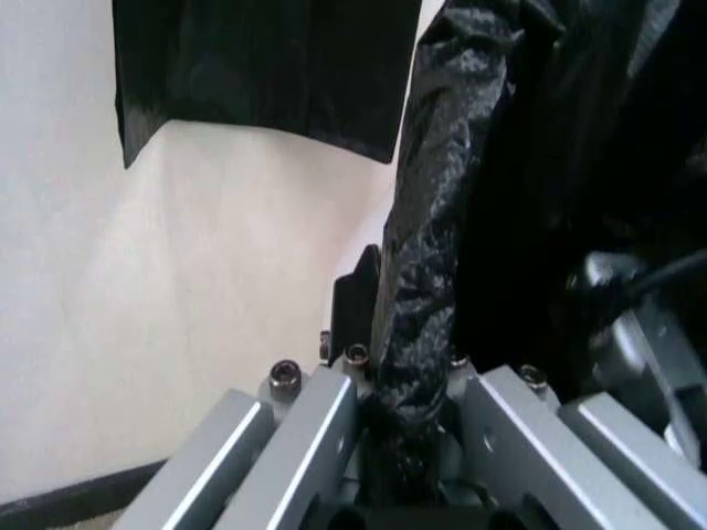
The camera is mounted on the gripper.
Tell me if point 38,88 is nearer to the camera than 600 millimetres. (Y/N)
Y

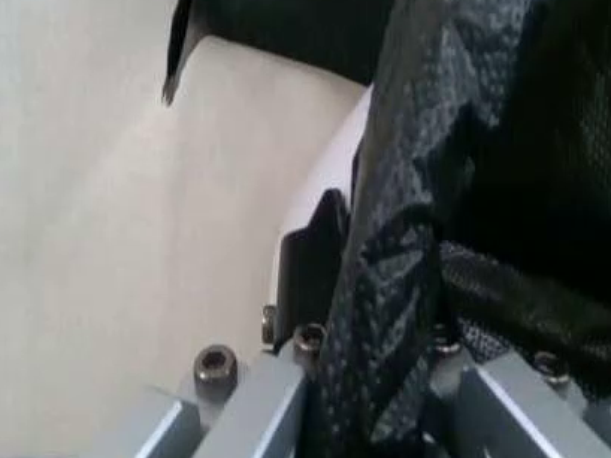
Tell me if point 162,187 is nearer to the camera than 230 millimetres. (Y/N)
N

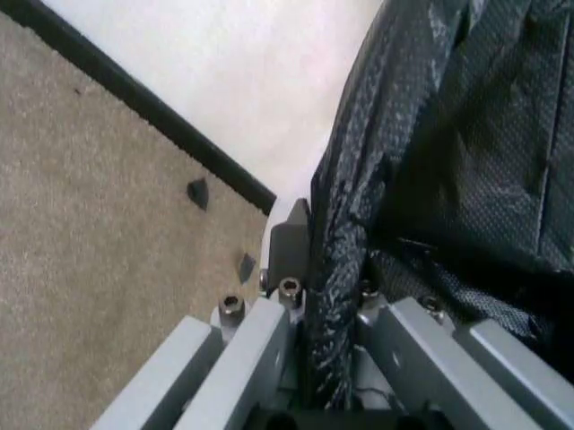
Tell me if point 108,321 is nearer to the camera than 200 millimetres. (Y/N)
N

